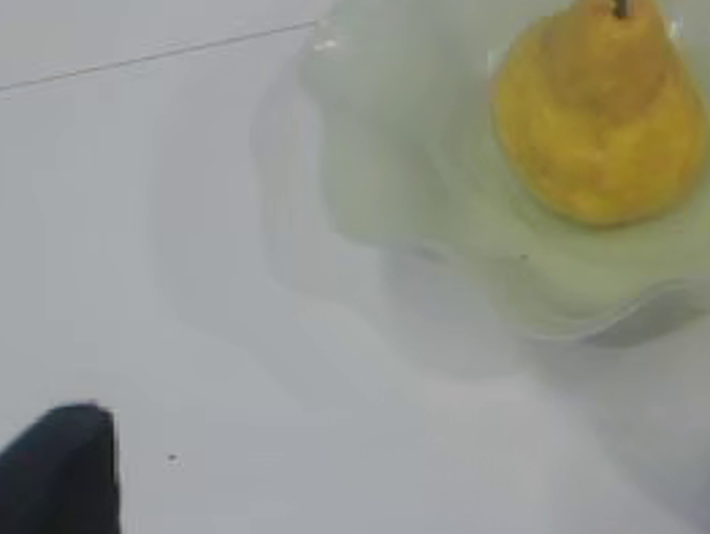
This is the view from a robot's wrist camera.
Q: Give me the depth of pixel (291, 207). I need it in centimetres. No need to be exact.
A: ~48 centimetres.
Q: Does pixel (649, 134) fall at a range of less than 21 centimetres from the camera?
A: No.
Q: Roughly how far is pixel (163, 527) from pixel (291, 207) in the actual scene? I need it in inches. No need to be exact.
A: ~5 inches.
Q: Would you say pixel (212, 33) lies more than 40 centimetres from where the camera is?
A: Yes.
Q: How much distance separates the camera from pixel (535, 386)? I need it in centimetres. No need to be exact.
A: ~42 centimetres.
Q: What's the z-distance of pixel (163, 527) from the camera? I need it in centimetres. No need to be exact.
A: ~41 centimetres.
